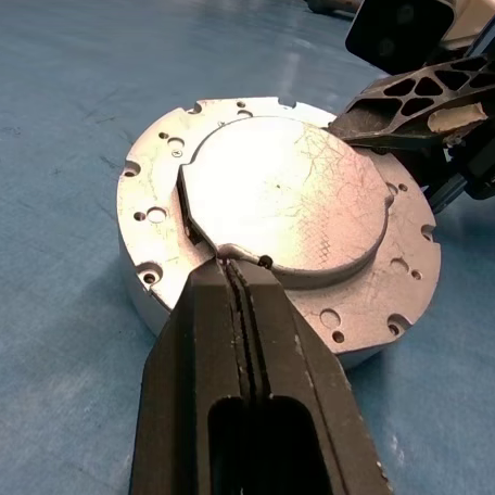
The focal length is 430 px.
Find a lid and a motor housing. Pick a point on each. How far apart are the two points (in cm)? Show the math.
Lid: at (290, 197), depth ≈ 11.8 cm
Motor housing: at (165, 266), depth ≈ 10.9 cm
Offset across the image ≈ 3.8 cm
Depth offset = 11.8 - 10.9 = 0.9 cm
Straight-line distance = √(offset across the image² + depth offset²) = √(3.8² + 0.9²) = 3.9 cm
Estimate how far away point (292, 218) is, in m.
0.11
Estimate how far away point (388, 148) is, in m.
0.14
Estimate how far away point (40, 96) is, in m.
0.27
